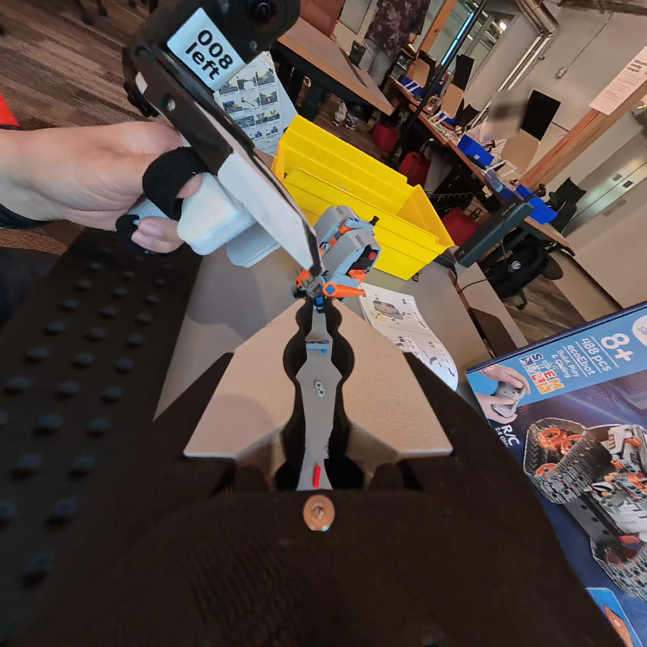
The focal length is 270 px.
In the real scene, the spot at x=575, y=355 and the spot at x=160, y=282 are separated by 451 mm, point to point.
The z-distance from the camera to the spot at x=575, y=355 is 314 mm.
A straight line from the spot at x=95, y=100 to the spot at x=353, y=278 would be 2268 mm long.
